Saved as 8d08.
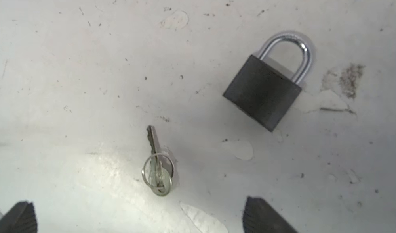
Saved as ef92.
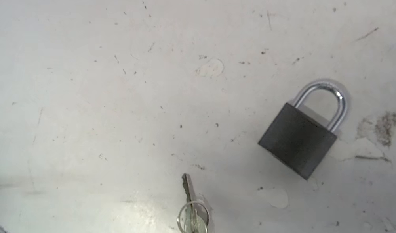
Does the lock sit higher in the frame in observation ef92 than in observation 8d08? No.
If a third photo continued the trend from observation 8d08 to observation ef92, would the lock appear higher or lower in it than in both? Lower.
